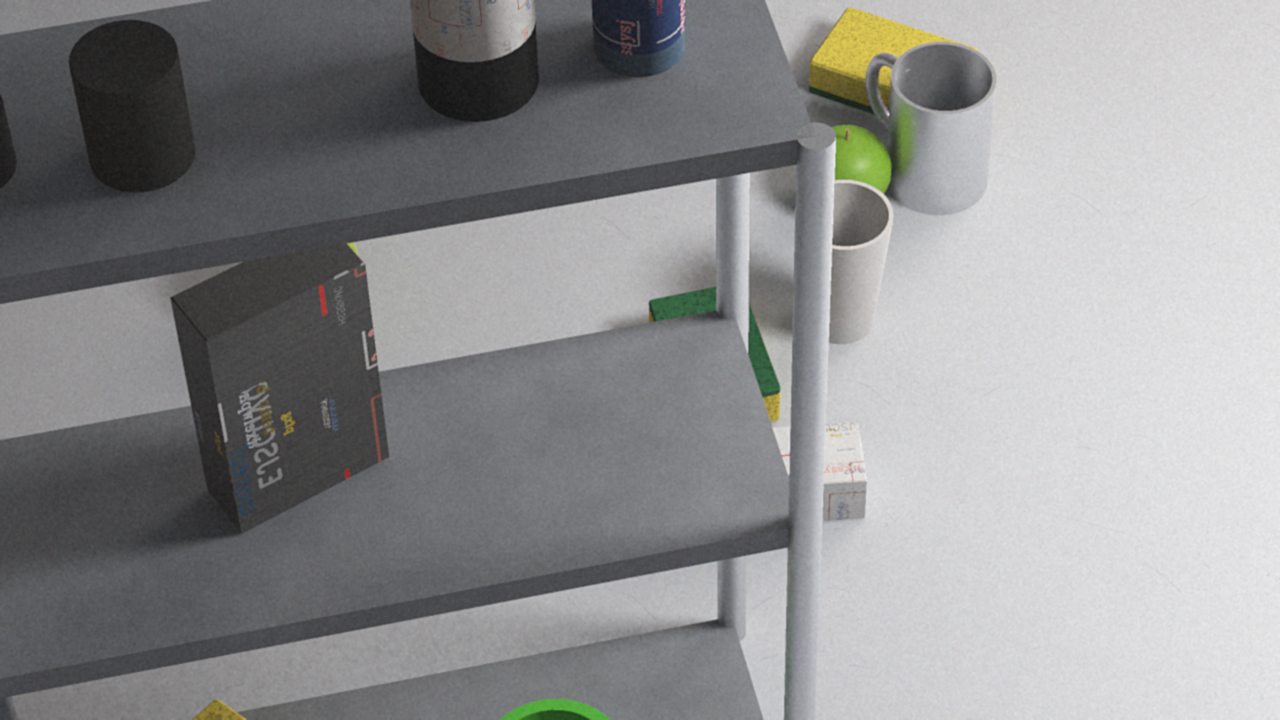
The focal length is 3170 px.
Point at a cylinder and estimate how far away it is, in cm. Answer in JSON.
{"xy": [132, 105], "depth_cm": 148.1}
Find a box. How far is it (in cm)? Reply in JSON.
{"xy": [282, 379], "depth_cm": 170.4}
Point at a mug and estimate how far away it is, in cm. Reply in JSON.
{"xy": [936, 124], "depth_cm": 229.7}
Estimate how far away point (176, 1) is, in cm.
254.3
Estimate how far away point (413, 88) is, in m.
1.568
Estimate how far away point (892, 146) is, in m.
2.348
